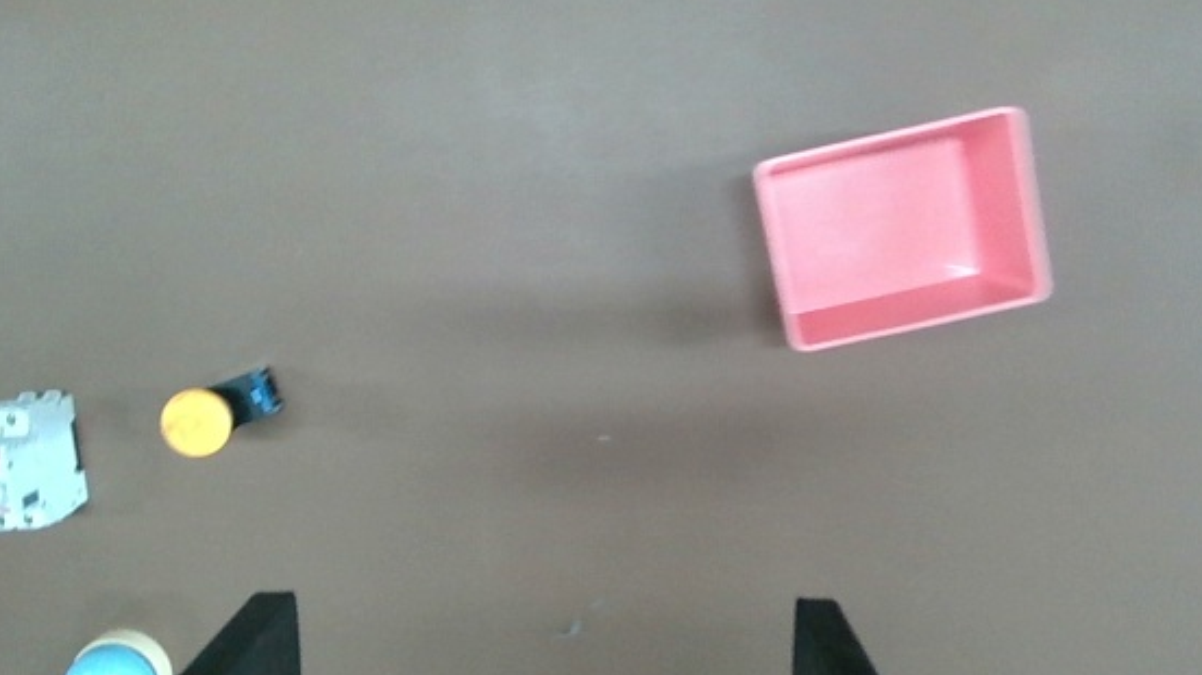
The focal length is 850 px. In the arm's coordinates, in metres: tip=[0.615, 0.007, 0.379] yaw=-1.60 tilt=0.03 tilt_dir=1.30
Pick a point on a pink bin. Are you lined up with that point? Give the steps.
Pink bin: pixel (898, 231)
Going straight down, the gripper lands at: (607, 341)
Gap right in the picture ≈ 0.183 m
Gap up in the picture ≈ 0.069 m
Picture right, in the arm's axes = (cos(yaw), sin(yaw)) = (cos(-1.60), sin(-1.60)) = (-0.029, -1.000)
Picture up, in the arm's axes = (-sin(yaw), cos(yaw)) = (1.000, -0.029)
Move = gap right · picture right + gap up · picture up = 0.183 · (-0.029, -1.000) + 0.069 · (1.000, -0.029) = (0.064, -0.185) m
Target = tip + move = (0.615, 0.007) + (0.064, -0.185) = (0.679, -0.178) m
Length of the move = √(0.064² + (-0.185)²) = 0.196 m
Lined up (within 0.02 m)? 0.196 ≥ 0.02, so no
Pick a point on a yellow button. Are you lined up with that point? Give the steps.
Yellow button: pixel (197, 419)
Going straight down, the gripper lands at: (607, 341)
Gap right in the picture ≈ -0.229 m
Gap up in the picture ≈ -0.032 m
Picture right, in the arm's axes = (cos(yaw), sin(yaw)) = (cos(-1.60), sin(-1.60)) = (-0.029, -1.000)
Picture up, in the arm's axes = (-sin(yaw), cos(yaw)) = (1.000, -0.029)
Move = gap right · picture right + gap up · picture up = -0.229 · (-0.029, -1.000) + (-0.032) · (1.000, -0.029) = (-0.025, 0.230) m
Target = tip + move = (0.615, 0.007) + (-0.025, 0.230) = (0.590, 0.237) m
Length of the move = √((-0.025)² + 0.230²) = 0.231 m
Lined up (within 0.02 m)? 0.231 ≥ 0.02, so no
